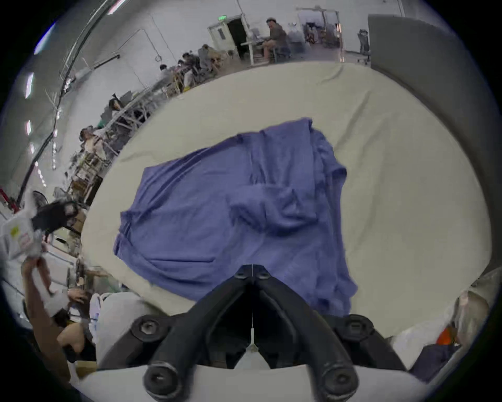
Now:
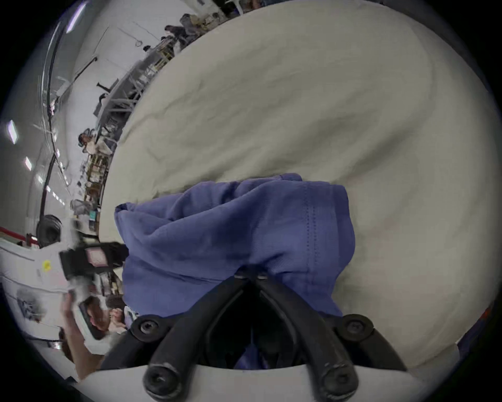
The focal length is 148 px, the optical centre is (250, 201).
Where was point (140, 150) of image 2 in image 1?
[140, 177]
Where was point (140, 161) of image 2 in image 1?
[140, 185]
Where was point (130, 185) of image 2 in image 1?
[128, 199]
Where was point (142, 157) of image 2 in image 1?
[142, 183]
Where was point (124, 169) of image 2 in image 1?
[124, 185]
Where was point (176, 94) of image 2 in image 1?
[173, 144]
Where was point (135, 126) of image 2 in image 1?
[138, 152]
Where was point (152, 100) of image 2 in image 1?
[155, 136]
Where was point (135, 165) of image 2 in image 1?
[135, 186]
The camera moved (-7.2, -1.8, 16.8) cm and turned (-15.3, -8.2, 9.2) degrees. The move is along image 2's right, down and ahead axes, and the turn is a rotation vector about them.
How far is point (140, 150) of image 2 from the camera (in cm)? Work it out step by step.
Match in image 1: (140, 177)
Lens distortion: too large to triangulate
Depth ≈ 30.2 cm
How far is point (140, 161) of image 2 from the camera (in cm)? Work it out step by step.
Match in image 1: (140, 185)
Lens distortion: too large to triangulate
Depth ≈ 28.2 cm
